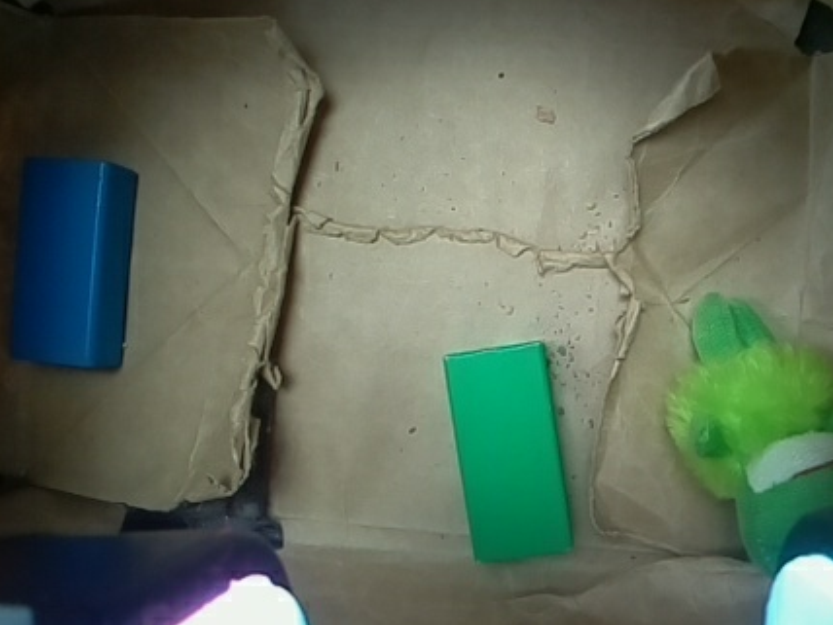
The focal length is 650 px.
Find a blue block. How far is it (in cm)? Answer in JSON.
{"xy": [74, 259], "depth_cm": 19.1}
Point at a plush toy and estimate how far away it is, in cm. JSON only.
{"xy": [775, 444], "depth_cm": 15.9}
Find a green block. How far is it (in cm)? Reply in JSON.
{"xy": [507, 448], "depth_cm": 19.2}
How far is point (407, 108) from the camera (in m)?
0.20
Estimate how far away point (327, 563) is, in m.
0.19
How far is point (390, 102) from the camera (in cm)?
20.0
